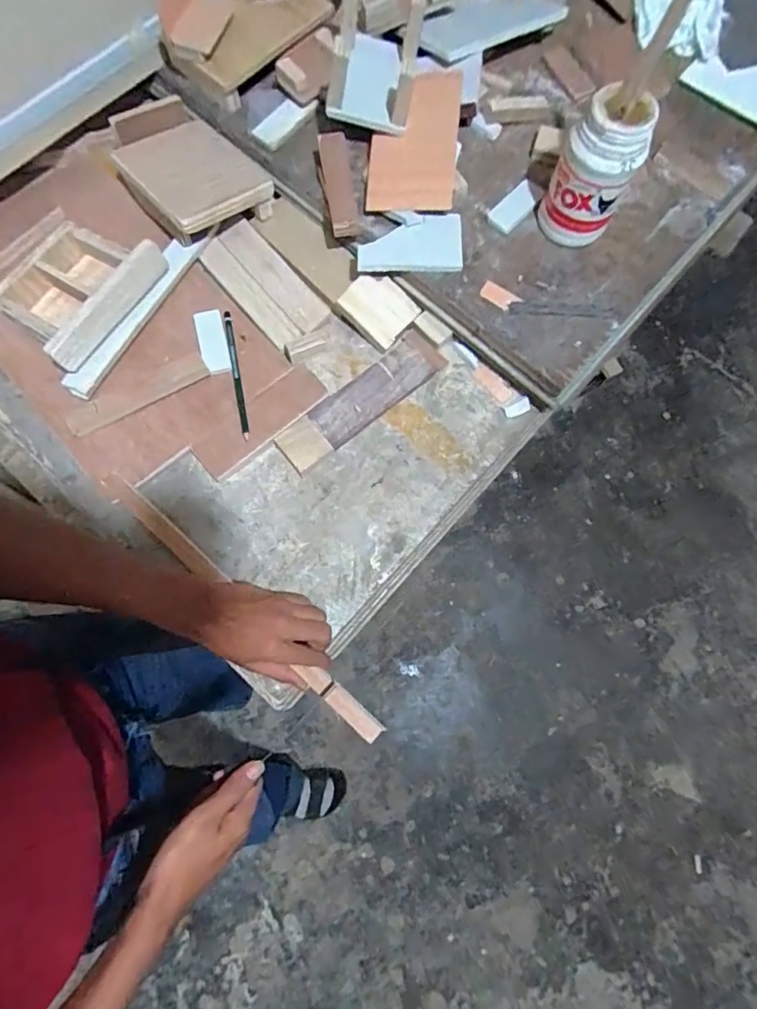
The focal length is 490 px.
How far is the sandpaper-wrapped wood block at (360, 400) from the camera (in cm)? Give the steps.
Opposite edges: (288, 461), (431, 344)
True size ≈ 21.3 cm
Apparent size = √((431 - 288)² + (461 - 344)²) = 185 px
Depth = focal length × true size / apparent size = 490 × 21.3 / 185 = 56.4 cm
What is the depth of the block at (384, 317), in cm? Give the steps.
Opposite edges: (350, 282), (403, 331)
True size ≈ 8.4 cm
Apparent size = √((403 - 350)² + (331 - 282)²) = 72 px
Depth = focal length × true size / apparent size = 490 × 8.4 / 72 = 57.2 cm
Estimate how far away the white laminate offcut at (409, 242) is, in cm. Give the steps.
Opposite edges: (357, 251), (462, 246)
True size ≈ 12.0 cm
Apparent size = √((462 - 357)² + (251 - 246)²) = 105 px
Depth = focal length × true size / apparent size = 490 × 12.0 / 105 = 56.0 cm
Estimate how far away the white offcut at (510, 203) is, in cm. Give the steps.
Opposite edges: (488, 223), (530, 185)
True size ≈ 6.6 cm
Apparent size = √((530 - 488)² + (223 - 185)²) = 57 px
Depth = focal length × true size / apparent size = 490 × 6.6 / 57 = 56.7 cm
